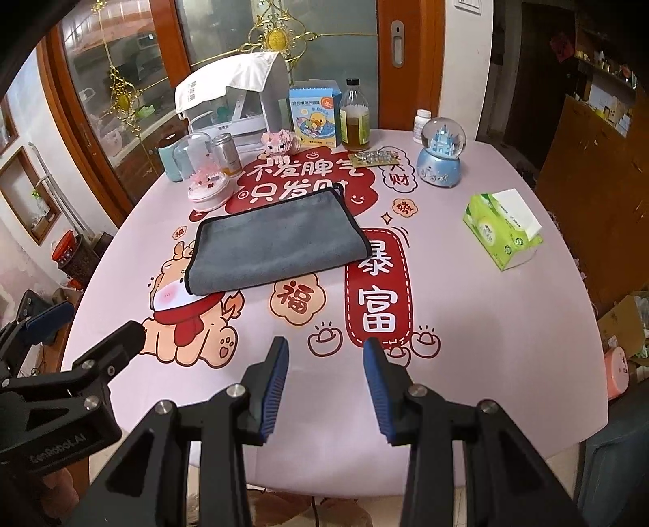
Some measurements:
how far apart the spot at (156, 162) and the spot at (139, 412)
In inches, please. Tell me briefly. The spot at (156, 162) and the spot at (139, 412) sit about 69.4 inches from each other.
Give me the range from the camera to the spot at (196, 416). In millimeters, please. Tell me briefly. From where the picture was taken, the spot at (196, 416) is about 69 millimeters away.
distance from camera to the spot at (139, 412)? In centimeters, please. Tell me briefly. From the lens, the spot at (139, 412) is about 26.0 centimeters away.
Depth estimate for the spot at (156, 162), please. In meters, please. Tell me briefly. Seen from the camera, the spot at (156, 162) lies at a depth of 1.335 meters.
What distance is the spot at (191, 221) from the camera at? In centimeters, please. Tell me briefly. The spot at (191, 221) sits 48.6 centimeters from the camera.
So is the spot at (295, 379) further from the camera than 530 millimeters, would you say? No
